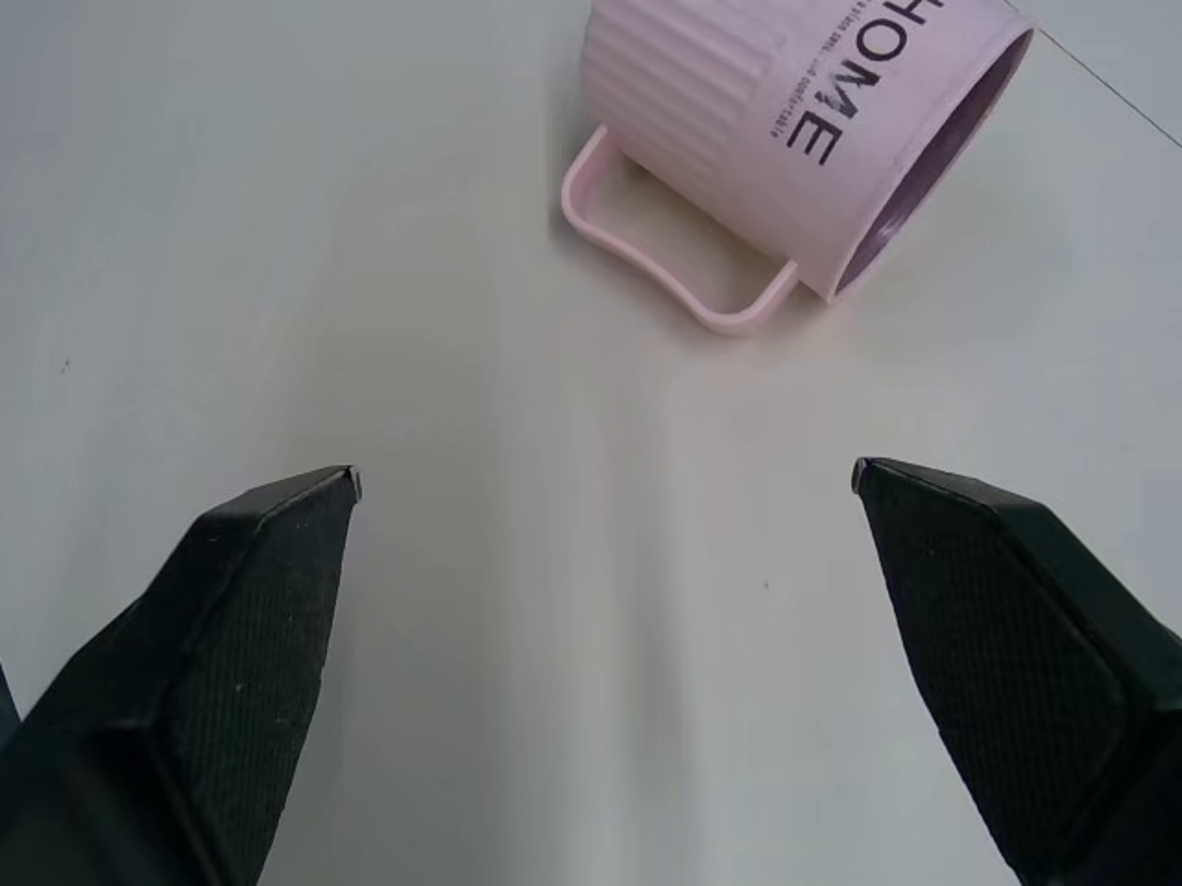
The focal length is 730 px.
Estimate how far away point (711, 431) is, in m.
0.222
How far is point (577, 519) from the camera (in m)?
0.213
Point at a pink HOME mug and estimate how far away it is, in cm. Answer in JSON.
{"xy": [806, 120], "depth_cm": 17.7}
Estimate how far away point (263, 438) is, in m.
0.223
